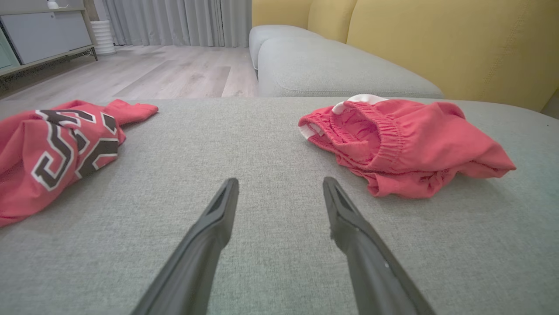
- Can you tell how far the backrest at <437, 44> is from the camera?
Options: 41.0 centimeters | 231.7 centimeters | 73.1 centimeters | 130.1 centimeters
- 73.1 centimeters
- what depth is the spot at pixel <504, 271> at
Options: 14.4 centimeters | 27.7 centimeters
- 14.4 centimeters
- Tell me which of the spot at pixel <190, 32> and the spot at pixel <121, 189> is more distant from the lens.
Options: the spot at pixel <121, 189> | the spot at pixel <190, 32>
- the spot at pixel <190, 32>
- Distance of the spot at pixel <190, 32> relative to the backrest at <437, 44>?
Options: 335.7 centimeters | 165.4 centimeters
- 335.7 centimeters
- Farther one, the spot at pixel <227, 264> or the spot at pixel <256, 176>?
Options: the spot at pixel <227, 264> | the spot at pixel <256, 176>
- the spot at pixel <256, 176>
